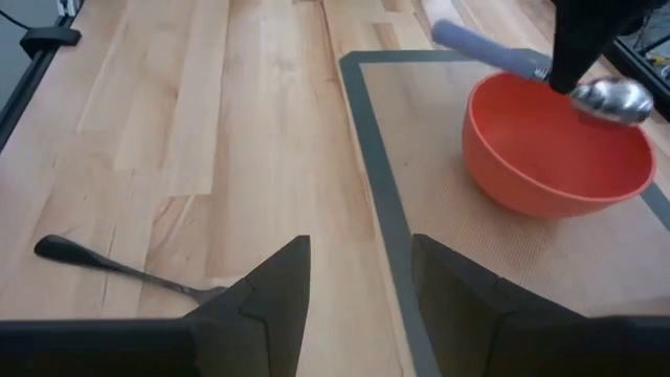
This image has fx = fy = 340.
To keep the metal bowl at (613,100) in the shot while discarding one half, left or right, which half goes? left
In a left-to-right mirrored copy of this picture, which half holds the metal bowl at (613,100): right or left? left
